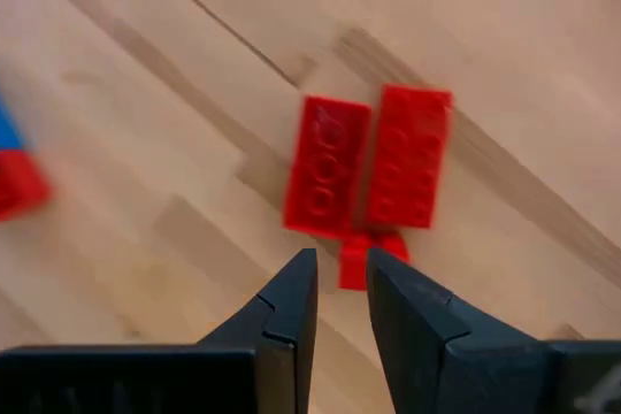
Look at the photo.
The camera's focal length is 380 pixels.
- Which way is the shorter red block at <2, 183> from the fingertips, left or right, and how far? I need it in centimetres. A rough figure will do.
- 18 cm left
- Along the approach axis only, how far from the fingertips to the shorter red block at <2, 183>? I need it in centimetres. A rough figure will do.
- 10 cm
